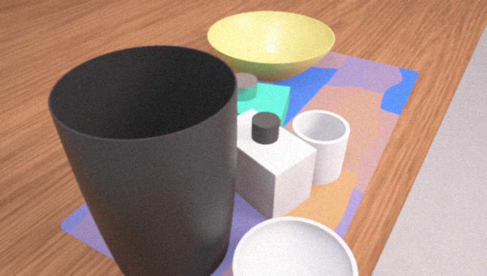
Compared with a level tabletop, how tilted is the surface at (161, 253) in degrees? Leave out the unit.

86

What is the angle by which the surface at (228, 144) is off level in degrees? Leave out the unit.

89

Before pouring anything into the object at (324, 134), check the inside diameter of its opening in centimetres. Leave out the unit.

4.7

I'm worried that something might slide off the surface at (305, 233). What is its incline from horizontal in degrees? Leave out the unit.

57

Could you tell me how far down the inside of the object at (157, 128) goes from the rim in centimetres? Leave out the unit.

14.7

